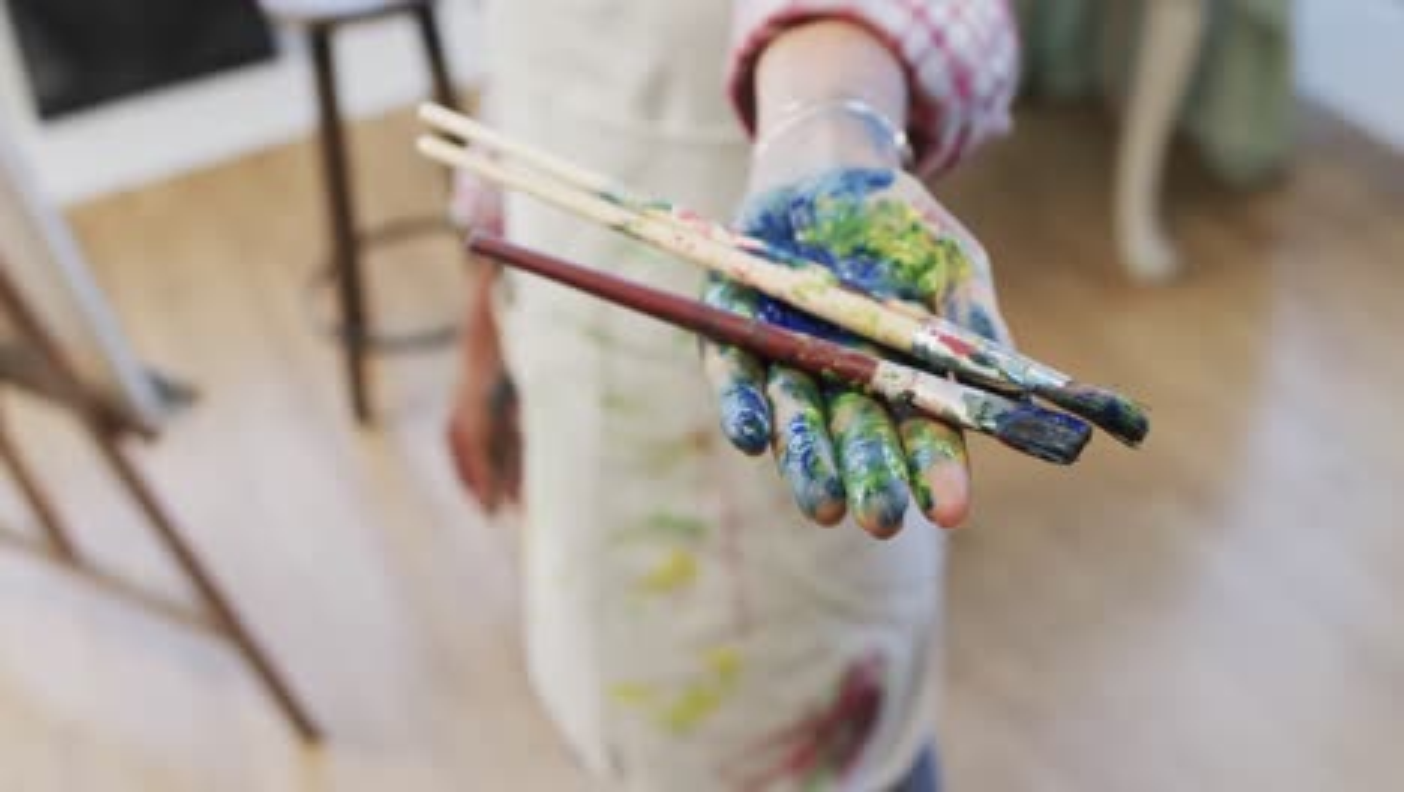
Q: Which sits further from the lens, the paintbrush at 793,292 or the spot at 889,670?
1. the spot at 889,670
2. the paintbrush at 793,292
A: 1.
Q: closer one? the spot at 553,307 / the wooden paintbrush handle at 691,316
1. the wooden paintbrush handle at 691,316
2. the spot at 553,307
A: 1.
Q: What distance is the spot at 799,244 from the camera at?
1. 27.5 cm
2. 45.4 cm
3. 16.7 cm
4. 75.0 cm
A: 4.
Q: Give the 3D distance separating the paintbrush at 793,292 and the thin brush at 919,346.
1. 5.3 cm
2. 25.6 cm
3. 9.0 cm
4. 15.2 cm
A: 1.
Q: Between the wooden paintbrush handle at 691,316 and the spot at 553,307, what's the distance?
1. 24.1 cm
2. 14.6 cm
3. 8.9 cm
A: 1.
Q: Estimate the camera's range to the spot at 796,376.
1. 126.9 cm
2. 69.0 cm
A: 2.
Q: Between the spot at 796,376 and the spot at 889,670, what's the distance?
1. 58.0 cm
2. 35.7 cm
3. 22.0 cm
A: 2.
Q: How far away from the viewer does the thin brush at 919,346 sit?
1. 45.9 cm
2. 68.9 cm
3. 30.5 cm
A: 2.
